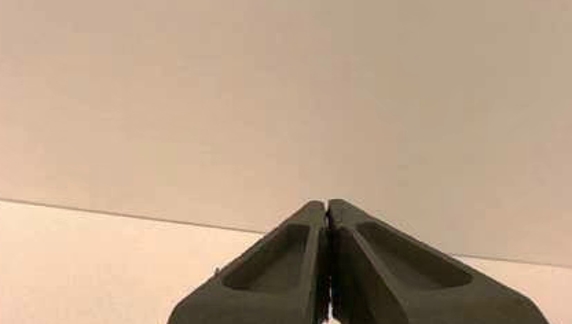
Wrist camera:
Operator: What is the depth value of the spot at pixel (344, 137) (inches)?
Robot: ~25.4 inches
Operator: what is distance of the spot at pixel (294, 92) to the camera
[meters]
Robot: ~0.629 meters
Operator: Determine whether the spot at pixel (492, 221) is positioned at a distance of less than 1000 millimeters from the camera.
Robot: yes
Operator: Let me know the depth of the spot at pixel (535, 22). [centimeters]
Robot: ~54.5 centimeters
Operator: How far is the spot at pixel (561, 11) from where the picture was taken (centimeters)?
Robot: ~53.6 centimeters
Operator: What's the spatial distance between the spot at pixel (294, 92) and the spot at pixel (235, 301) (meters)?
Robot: ~0.551 meters
